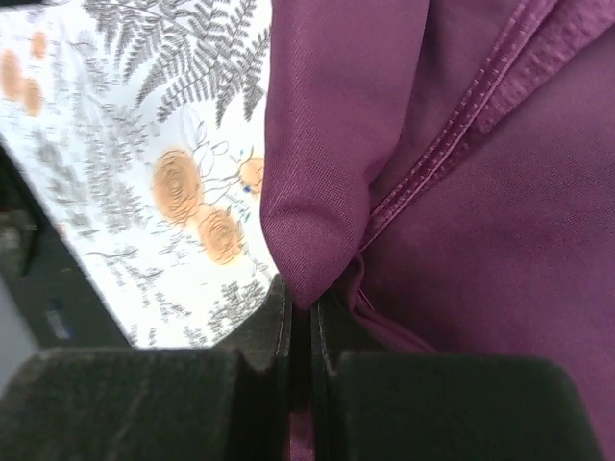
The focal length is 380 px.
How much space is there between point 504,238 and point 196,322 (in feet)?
0.54

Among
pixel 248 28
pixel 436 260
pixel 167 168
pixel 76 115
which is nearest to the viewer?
pixel 436 260

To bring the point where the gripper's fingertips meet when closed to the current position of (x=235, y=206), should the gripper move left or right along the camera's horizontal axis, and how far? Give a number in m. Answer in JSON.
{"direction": "left", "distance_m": 0.034}

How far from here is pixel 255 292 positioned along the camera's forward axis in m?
0.18

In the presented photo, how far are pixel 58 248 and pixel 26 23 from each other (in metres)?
0.17

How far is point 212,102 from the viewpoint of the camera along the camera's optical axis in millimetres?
184

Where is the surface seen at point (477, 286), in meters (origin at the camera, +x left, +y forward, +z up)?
(-0.055, 0.121, -0.017)

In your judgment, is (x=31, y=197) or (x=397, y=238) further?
(x=31, y=197)

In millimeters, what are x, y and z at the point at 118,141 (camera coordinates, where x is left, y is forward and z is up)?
(117, 231, 57)

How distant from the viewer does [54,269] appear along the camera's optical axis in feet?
0.98

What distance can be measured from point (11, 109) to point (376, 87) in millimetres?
337

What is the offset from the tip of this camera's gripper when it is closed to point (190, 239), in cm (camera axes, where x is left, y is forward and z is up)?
(6.3, 5.7, 1.7)

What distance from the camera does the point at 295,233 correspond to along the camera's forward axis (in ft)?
0.34

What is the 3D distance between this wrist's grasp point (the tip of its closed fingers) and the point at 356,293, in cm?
3.0

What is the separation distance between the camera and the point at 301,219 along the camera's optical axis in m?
0.10

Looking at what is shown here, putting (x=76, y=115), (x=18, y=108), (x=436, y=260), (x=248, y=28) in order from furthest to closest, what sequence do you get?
(x=18, y=108), (x=76, y=115), (x=248, y=28), (x=436, y=260)

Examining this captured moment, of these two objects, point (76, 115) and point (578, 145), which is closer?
point (578, 145)

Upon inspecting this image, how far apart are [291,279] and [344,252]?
0.055ft

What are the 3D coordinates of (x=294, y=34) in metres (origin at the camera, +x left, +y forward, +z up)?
(0.004, 0.099, 0.053)

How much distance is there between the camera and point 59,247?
29.1cm

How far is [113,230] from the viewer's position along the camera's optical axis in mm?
246

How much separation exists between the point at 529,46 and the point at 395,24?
3.8 centimetres

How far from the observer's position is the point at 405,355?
0.110 ft

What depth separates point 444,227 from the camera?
0.403ft

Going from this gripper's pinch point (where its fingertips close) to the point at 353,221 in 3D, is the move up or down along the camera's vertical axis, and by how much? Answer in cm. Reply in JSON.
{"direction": "up", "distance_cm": 2.3}

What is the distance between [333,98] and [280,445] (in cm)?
8.3

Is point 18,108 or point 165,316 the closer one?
point 165,316
